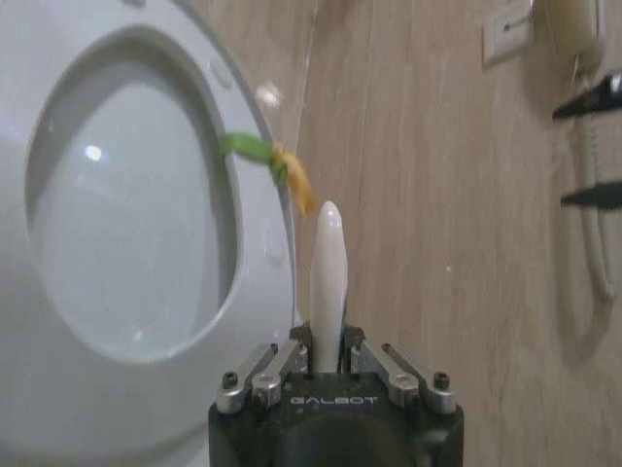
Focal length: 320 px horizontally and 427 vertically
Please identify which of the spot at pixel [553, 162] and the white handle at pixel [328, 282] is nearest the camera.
The white handle at pixel [328, 282] is nearer.
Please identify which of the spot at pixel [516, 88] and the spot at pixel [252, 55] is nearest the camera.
The spot at pixel [516, 88] is nearer.
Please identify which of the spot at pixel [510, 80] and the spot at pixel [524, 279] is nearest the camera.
The spot at pixel [524, 279] is nearer.
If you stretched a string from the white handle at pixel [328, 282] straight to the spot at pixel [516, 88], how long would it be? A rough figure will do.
I get 61cm.
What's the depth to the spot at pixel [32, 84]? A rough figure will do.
It's roughly 26cm from the lens.
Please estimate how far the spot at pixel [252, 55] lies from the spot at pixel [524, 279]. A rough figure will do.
It's about 78cm.
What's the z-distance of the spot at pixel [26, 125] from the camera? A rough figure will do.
I'd say 25cm.
